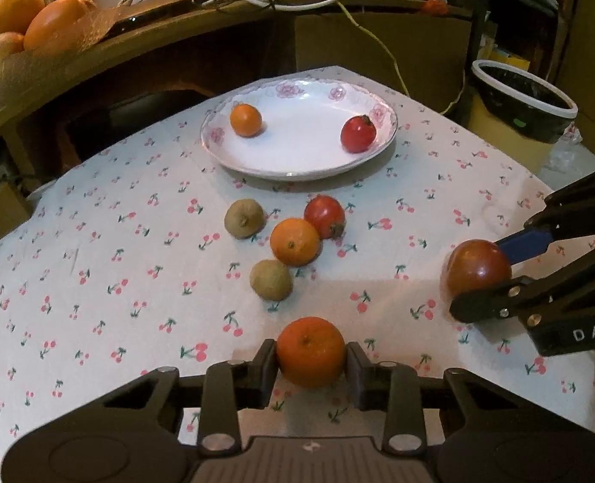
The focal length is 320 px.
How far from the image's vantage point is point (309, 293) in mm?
199

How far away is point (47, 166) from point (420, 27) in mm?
651

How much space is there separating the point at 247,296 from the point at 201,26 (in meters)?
0.33

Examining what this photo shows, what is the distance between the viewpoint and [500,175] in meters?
0.26

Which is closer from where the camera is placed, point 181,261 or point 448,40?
point 181,261

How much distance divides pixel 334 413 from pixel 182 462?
4.70 inches

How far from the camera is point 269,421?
0.15 metres

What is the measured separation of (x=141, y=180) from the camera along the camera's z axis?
0.29m

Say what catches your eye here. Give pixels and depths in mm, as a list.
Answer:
- white floral plate (304, 160): 279 mm
- black liner (515, 113): 476 mm
- red tomato (358, 134): 256 mm
- wooden desk (95, 63): 258 mm

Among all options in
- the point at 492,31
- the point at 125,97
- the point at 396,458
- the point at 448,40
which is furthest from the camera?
the point at 492,31

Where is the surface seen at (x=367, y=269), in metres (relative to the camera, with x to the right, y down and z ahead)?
(0.046, 0.018, 0.207)

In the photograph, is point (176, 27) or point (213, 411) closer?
point (213, 411)

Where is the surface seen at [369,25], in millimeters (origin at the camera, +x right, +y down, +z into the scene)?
(111, -358, 424)

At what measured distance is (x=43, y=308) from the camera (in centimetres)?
19.8

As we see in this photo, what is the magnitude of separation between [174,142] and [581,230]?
0.38 meters

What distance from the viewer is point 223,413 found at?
0.07 meters

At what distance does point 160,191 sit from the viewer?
0.907ft

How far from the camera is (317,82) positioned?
0.33 m
